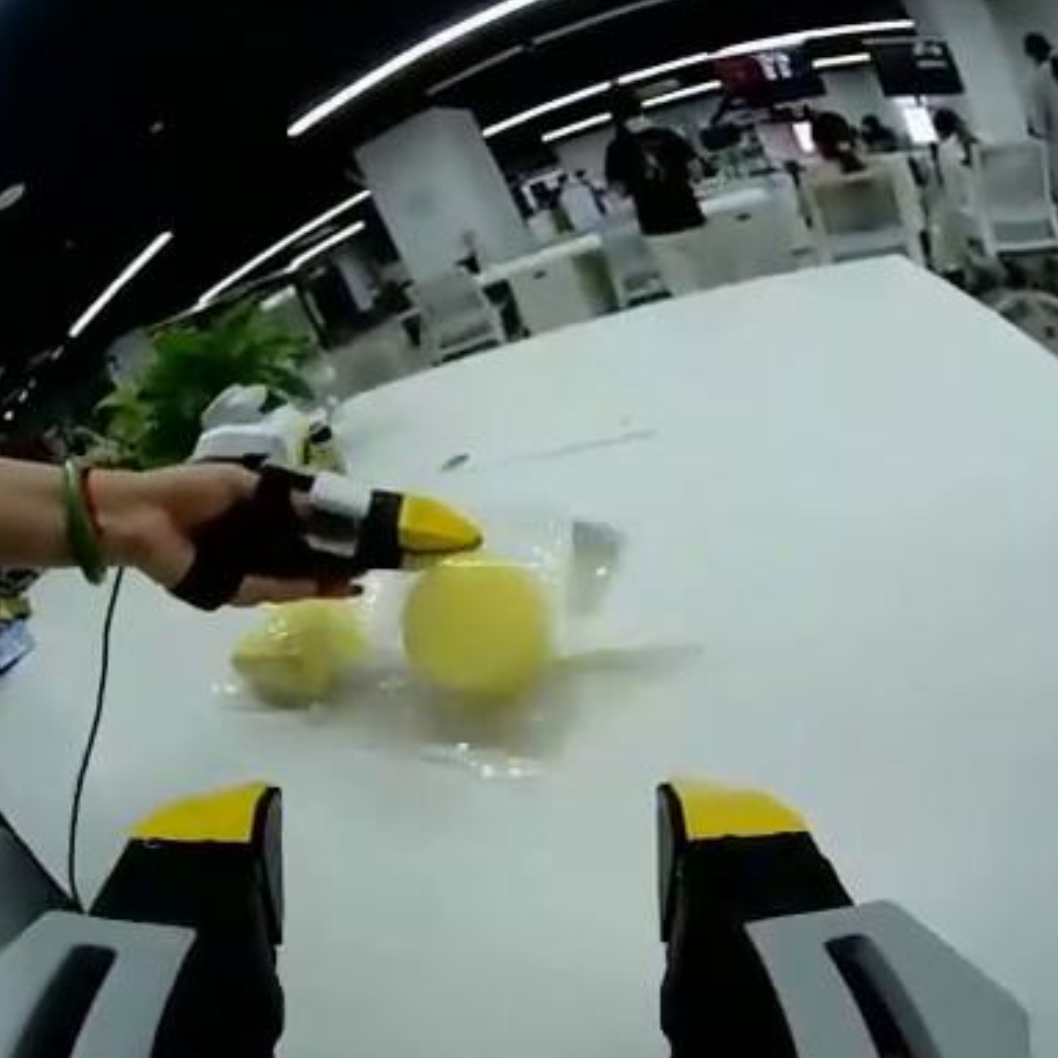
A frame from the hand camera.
Q1. From the camera's view, would pushing the potted green plant on its right side make it slide toward the yellow silicone block at (479, 611)?
A1. no

Q2. With the gripper at the image centre, which of its sides is more likely to bump the potted green plant, left or right?
A2. left

Q3. Suppose you skip the potted green plant except when it is farther from the camera than the yellow silicone block at (479, 611). Do you skip the potted green plant?
A3. no

Q4. Would the camera flash's light be stronger by the time it reached the potted green plant than at the yellow silicone block at (479, 611)?
A4. no

